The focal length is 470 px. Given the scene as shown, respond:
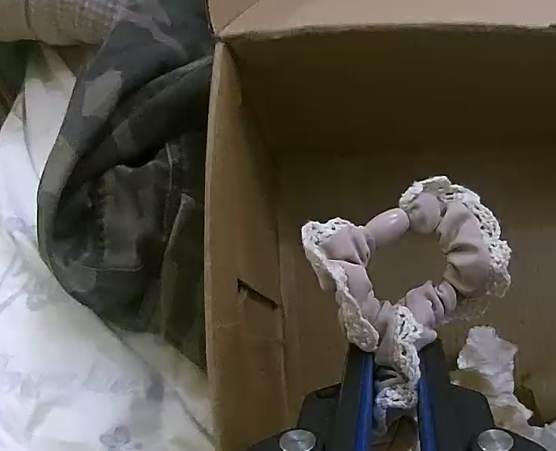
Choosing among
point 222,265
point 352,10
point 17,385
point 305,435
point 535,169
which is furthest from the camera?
point 17,385

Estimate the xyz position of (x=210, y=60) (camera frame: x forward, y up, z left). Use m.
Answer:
(0.273, 0.099, 0.045)

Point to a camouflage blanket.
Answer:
(119,168)

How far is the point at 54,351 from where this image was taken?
0.257 meters

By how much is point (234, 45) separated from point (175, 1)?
0.565 feet

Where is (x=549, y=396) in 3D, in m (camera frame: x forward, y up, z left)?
(0.184, -0.084, -0.125)

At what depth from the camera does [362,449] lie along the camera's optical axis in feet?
0.254

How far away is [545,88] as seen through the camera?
17.5cm

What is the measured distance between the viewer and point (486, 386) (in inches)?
6.62

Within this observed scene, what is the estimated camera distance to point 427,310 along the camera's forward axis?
0.119m

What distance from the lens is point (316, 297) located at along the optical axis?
9.12 inches

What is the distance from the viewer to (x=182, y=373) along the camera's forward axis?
9.50 inches

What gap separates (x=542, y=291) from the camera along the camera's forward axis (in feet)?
0.687

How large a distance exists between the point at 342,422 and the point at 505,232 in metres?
0.178

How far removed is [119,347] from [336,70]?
18.8 centimetres

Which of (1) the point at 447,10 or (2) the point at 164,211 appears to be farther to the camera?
(2) the point at 164,211

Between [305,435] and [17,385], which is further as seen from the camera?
[17,385]

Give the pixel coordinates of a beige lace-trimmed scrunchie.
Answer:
[437, 255]

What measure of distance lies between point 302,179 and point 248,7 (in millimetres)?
95
